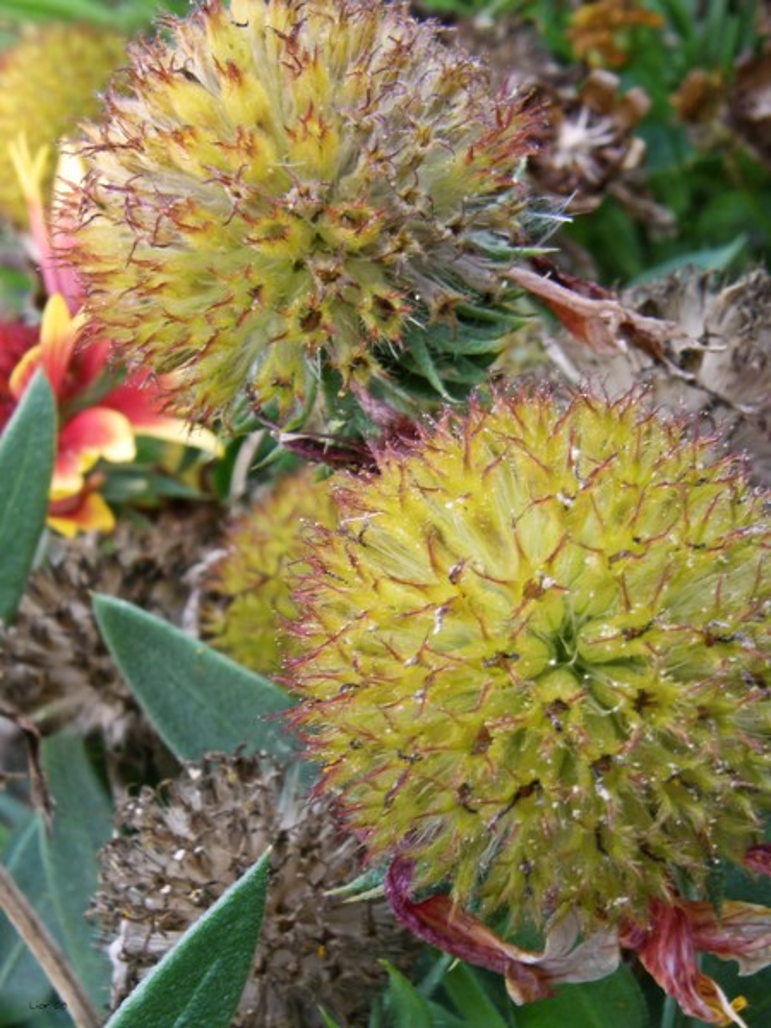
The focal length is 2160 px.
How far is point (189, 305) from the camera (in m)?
0.160
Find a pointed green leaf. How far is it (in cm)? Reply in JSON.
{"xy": [76, 857], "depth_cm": 19.3}
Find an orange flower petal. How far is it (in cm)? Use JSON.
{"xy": [38, 220], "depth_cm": 20.4}
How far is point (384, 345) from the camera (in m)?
0.160
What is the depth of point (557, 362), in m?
0.181
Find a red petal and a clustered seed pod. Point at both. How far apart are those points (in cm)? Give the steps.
Red petal: at (499, 951), depth ≈ 14.8 cm
Clustered seed pod: at (215, 857), depth ≈ 16.6 cm
Offset across the image ≈ 2.1 cm
Depth offset = 16.6 - 14.8 = 1.8 cm
Total distance = √(offset across the image² + depth offset²) = √(2.1² + 1.8²) = 2.8 cm
